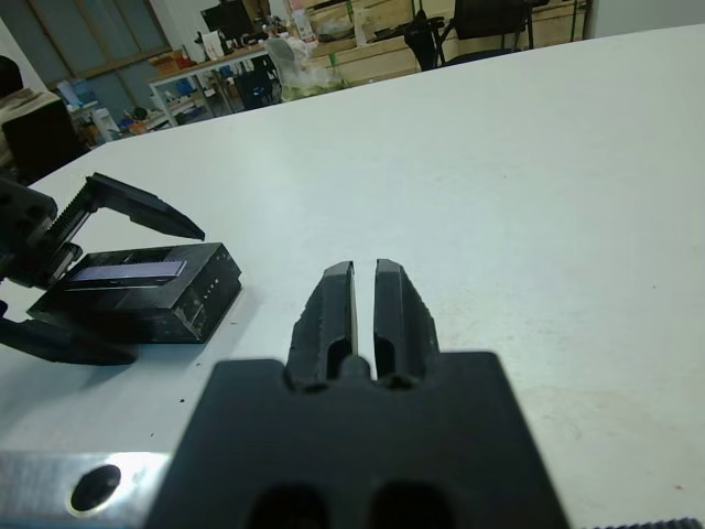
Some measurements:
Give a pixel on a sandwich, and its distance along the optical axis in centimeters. I can't spot any sandwich.
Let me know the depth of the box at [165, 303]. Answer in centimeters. About 16.7 cm.
